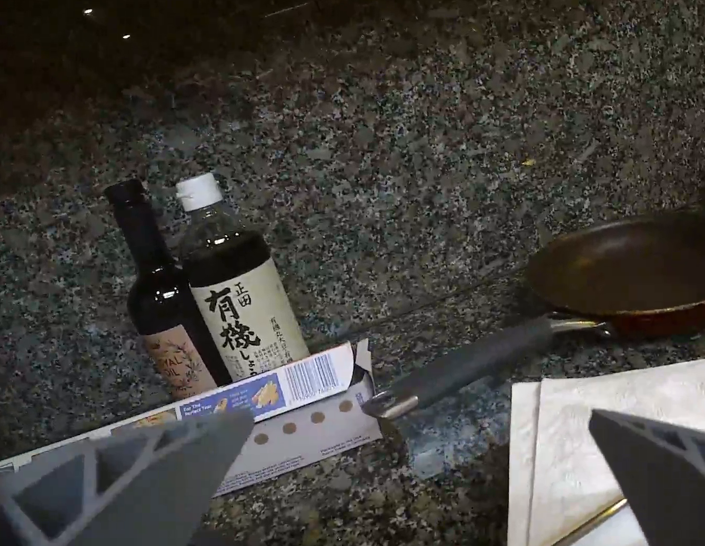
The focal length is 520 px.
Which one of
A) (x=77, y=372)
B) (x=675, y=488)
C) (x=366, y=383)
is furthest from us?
(x=77, y=372)

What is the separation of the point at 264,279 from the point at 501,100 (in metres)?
0.303

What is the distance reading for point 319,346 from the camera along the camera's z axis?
536 mm

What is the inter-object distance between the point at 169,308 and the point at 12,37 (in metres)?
0.272

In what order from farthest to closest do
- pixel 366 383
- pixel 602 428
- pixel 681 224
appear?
1. pixel 681 224
2. pixel 366 383
3. pixel 602 428

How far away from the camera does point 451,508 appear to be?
0.283 metres

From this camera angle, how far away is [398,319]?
0.541 metres

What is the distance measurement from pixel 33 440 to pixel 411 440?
1.336 feet

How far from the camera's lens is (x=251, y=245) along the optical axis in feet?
1.317

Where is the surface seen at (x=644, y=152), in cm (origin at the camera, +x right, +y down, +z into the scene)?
(33.7, -14.2, 54.7)

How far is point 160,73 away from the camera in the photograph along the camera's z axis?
0.446 m

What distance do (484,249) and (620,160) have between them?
19.3 centimetres

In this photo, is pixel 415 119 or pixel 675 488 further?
pixel 415 119

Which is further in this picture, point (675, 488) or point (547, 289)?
point (547, 289)

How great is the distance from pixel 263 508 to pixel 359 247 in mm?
268

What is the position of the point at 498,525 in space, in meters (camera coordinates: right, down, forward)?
(0.077, 0.136, 0.260)

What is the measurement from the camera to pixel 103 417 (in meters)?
0.520

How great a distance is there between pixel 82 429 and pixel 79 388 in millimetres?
47

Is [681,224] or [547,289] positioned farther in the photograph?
[681,224]

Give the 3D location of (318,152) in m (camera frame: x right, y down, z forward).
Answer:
(-0.034, -0.115, 0.487)

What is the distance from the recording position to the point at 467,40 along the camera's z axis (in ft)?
1.582

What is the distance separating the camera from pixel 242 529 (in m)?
0.322

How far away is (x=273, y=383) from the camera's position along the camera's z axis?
1.123 ft
